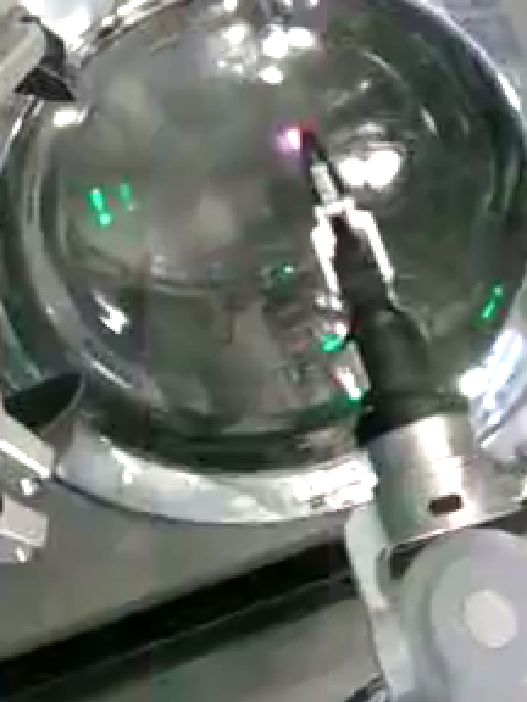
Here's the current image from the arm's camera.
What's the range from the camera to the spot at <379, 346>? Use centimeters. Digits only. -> 33.3
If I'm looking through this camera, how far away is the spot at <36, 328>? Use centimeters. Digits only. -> 35.3
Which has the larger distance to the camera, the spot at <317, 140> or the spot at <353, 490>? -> spot at <353, 490>
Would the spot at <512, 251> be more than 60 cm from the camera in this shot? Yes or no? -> no
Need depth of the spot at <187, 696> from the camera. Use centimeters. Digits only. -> 54.5
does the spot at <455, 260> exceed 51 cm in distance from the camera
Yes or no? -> no
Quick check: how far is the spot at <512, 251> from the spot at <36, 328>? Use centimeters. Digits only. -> 23.6
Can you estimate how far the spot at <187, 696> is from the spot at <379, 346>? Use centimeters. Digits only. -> 33.2
